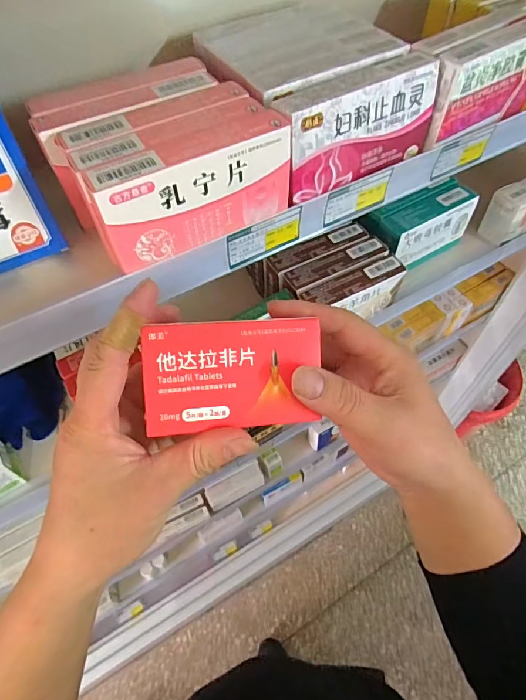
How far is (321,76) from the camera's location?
1.068ft

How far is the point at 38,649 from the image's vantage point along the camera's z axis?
0.217 m

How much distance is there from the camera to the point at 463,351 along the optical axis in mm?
991

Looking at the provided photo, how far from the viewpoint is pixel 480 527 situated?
0.875 feet

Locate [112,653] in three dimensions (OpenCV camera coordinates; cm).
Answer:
(-40.4, 81.4, 113.5)

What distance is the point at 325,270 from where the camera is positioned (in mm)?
517

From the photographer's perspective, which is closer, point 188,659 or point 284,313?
point 284,313

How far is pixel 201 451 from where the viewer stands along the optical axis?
0.228 meters

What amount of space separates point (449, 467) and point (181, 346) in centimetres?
17.4

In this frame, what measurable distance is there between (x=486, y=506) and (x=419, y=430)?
76 mm

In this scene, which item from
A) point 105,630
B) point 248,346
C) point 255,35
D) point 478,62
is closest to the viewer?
point 248,346

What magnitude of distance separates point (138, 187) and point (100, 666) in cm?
132.0

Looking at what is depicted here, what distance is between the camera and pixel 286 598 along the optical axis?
127.4cm

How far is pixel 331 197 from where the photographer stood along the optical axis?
0.357 metres

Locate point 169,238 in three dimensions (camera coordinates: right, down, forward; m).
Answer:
(-0.066, -0.079, 0.299)

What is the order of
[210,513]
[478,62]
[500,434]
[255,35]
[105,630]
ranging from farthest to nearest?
[500,434]
[105,630]
[210,513]
[255,35]
[478,62]

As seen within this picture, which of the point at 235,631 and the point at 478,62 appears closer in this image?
the point at 478,62

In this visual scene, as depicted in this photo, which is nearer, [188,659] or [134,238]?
[134,238]

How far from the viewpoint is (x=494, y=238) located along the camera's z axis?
0.633 meters

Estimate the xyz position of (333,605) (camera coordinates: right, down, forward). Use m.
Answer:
(0.213, 0.771, 1.277)

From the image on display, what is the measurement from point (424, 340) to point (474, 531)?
21.39 inches

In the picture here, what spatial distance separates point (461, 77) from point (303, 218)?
0.528 ft

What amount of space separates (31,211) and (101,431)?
186 mm
